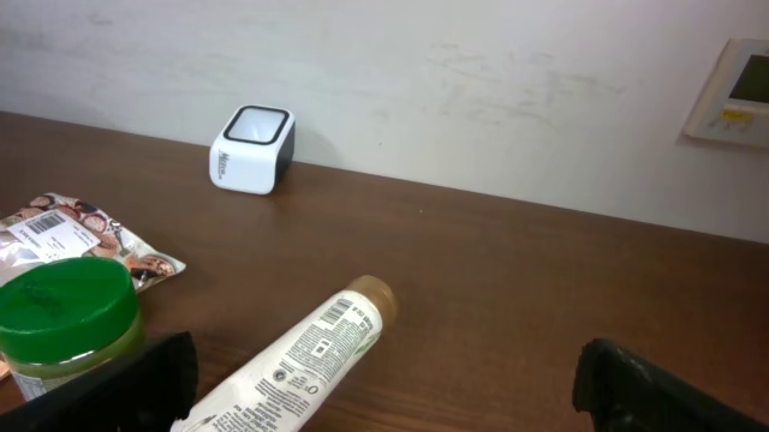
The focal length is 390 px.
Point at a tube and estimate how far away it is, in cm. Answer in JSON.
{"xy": [268, 397], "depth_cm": 23.2}
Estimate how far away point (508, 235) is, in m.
0.515
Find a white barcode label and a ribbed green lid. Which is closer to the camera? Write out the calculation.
White barcode label: pixel (49, 233), depth ≈ 33.1 cm
Ribbed green lid: pixel (70, 301), depth ≈ 21.7 cm
Depths: 21.7 < 33.1
Closer: ribbed green lid
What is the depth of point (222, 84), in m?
0.610
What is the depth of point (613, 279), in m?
0.454
